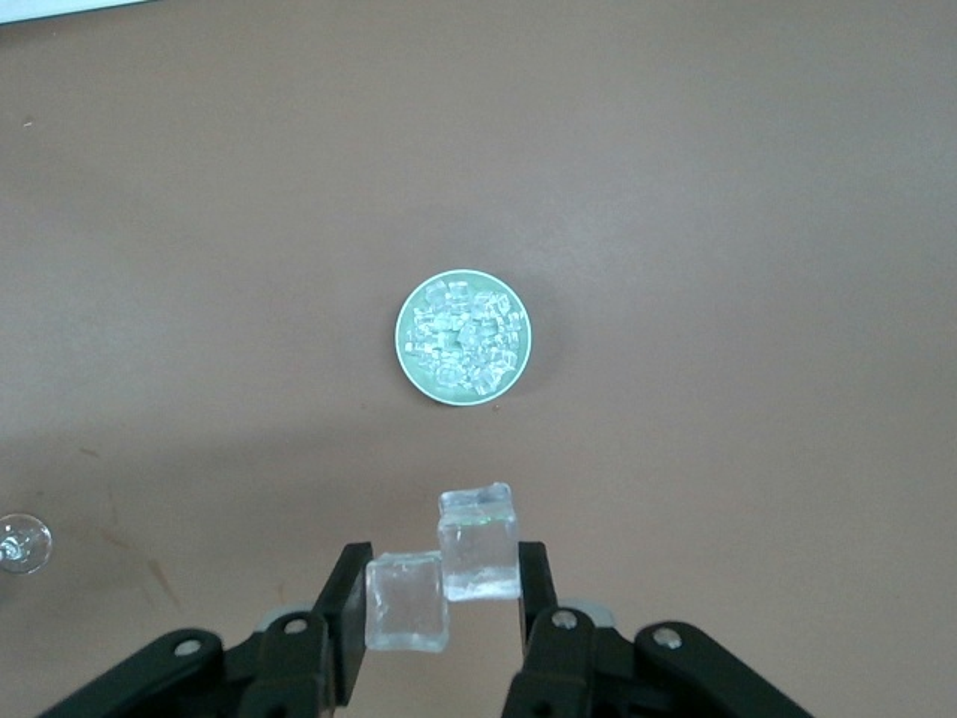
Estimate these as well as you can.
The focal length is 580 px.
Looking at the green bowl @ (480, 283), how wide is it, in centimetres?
13.7
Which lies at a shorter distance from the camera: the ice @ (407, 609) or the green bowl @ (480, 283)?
ice
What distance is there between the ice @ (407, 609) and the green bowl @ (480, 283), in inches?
17.9
